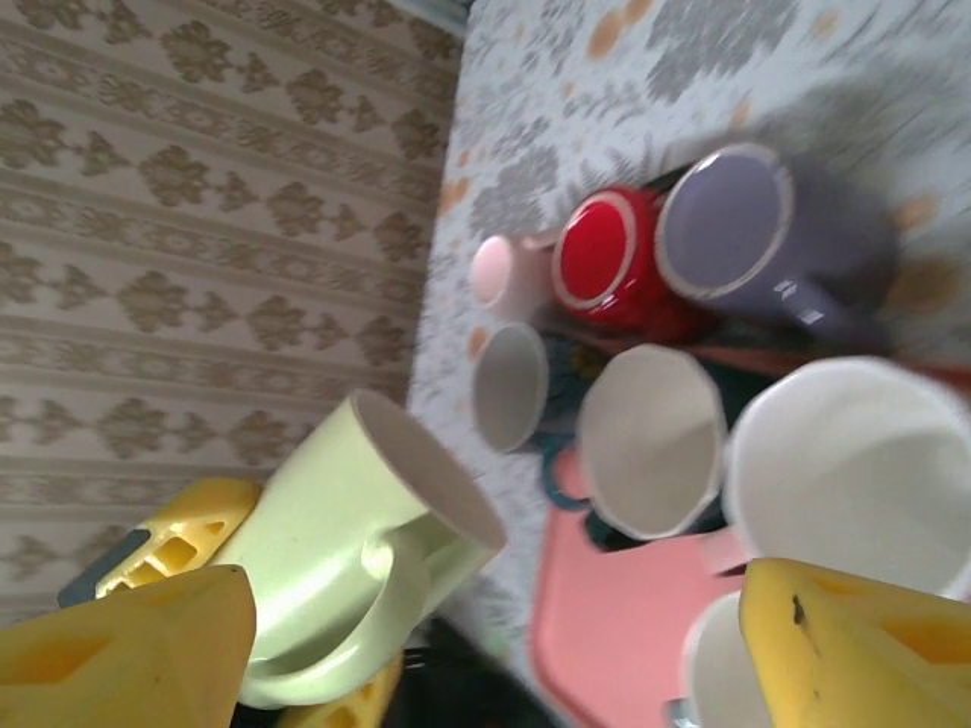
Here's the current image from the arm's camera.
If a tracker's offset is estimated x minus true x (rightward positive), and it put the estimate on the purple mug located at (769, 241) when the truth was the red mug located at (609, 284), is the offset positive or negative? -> positive
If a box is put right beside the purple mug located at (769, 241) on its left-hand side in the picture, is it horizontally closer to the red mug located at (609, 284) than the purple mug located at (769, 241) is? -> yes
